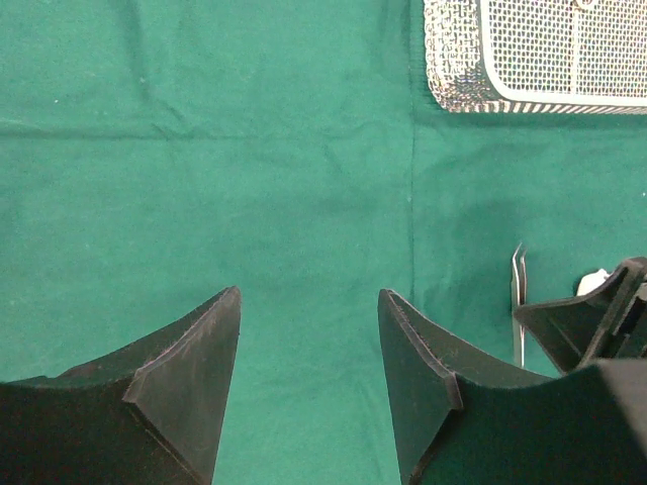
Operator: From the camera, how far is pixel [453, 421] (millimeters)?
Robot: approximately 62 millimeters
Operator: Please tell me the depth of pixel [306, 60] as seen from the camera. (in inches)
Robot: approximately 10.3 inches
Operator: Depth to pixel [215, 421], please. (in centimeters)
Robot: approximately 11.6 centimeters
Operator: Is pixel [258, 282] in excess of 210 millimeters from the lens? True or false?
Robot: true
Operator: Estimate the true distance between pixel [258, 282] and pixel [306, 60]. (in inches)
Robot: approximately 6.0 inches
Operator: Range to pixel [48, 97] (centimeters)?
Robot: approximately 21.1 centimeters
